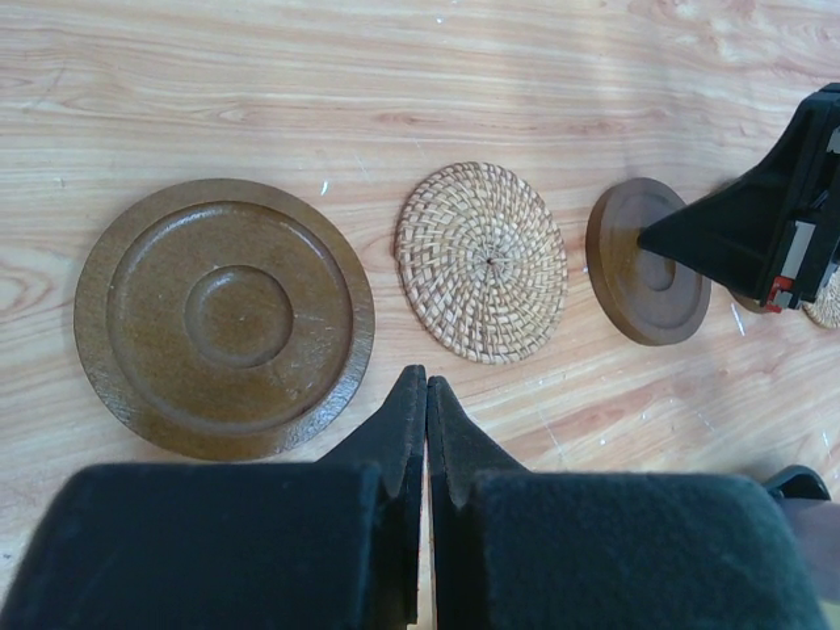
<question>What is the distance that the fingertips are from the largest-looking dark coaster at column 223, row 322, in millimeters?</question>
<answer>94 mm.</answer>
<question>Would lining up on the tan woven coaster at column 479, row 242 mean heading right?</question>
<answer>Yes.</answer>
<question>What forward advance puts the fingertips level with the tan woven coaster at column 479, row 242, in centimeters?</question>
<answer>12.0 cm.</answer>
